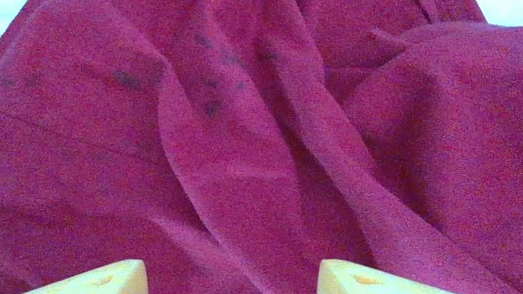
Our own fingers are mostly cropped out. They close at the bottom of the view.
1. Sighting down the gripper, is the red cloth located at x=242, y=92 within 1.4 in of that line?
yes
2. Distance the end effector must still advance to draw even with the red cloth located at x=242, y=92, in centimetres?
The fingertips would draw even with the red cloth located at x=242, y=92 after a forward move of 8.6 cm.
